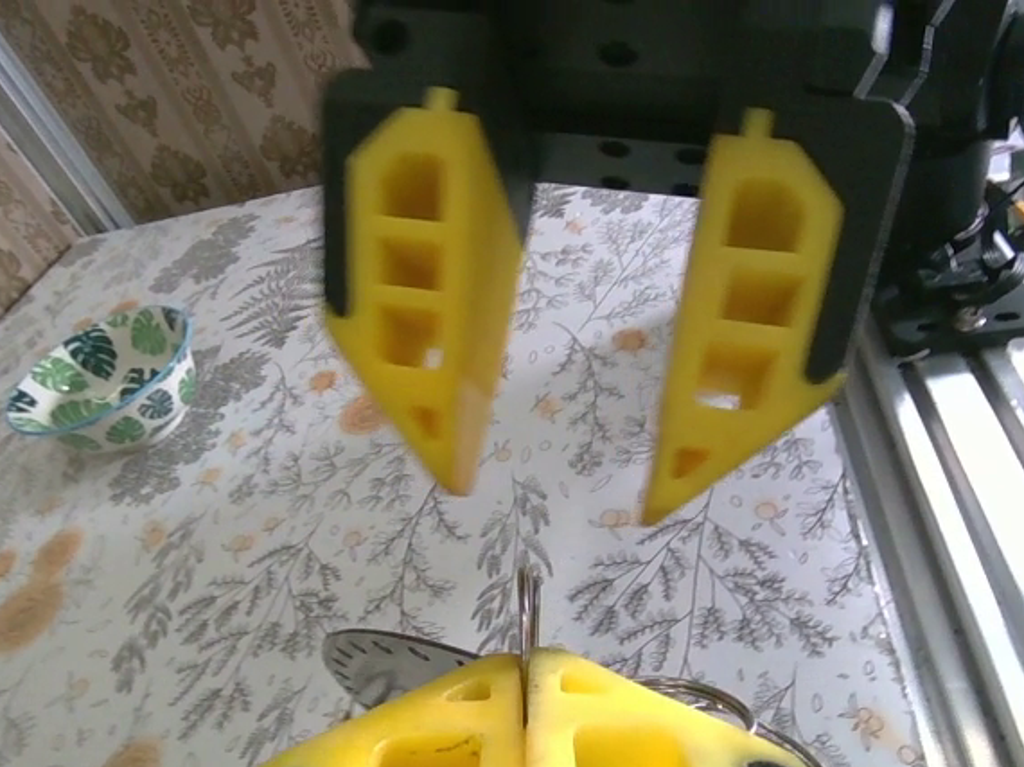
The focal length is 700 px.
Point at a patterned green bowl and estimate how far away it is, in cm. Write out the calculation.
Location: (139, 360)
Edge pixels: (16, 388), (194, 374)
Size in pixels = √((194 − 16)² + (388 − 374)²) = 179 px
Physical size ≈ 12.1 cm
Depth = focal length × physical size ÷ size in pixels = 700 × 12.1 ÷ 179 = 47.3 cm
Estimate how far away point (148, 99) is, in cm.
71.3
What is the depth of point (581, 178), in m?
0.158
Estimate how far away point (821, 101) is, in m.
0.097
